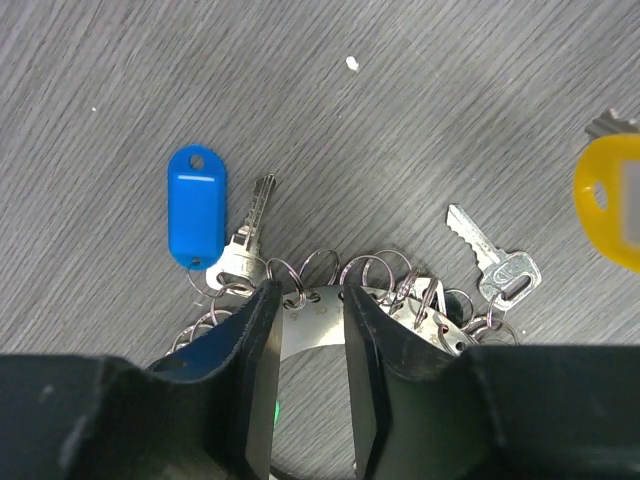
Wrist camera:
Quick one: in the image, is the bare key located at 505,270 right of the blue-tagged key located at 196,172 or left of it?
right

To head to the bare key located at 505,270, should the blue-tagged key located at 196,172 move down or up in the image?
down

